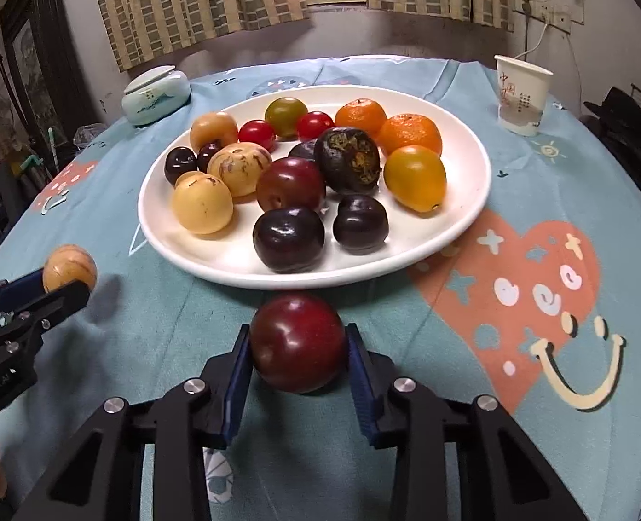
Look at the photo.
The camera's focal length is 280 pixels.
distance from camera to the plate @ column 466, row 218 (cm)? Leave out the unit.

12.1

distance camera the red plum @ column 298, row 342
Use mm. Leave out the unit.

97

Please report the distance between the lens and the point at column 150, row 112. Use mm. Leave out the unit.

376

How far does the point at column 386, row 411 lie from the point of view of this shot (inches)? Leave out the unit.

2.8

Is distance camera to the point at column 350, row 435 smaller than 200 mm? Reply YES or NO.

YES.

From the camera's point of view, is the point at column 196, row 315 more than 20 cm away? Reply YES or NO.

NO.

